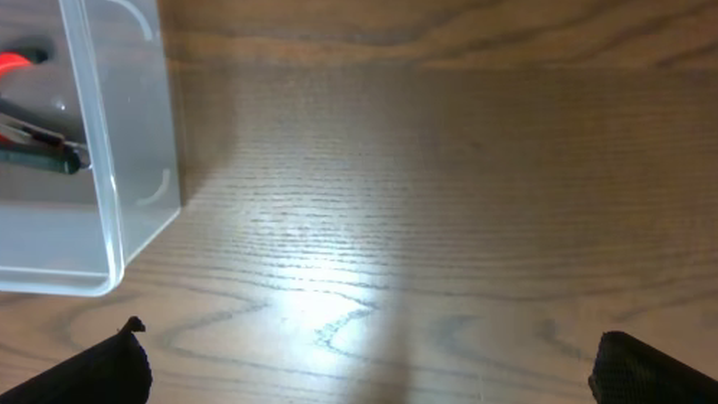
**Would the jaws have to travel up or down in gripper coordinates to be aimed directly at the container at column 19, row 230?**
Down.

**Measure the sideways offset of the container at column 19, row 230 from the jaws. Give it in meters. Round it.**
Left: 0.25 meters.

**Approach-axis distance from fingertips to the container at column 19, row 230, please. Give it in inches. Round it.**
9 inches.

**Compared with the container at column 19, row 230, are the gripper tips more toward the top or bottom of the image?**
Bottom.

